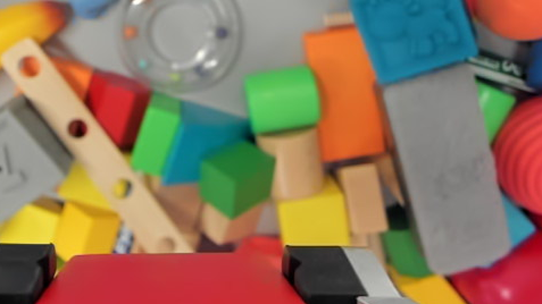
[request] From the point of view of a person staring straight into this camera, is the grey rectangular block @ 445,165 toward their right or left?
[reply] left
[request] Does moving the grey rectangular block @ 445,165 to the image centre require increasing its x-coordinate?
[reply] no
[request] From the middle of the image, which direction, left or right, should a sideways sweep go so that it meets the soft ABC cube @ 413,18 on its way to the border?
[reply] right
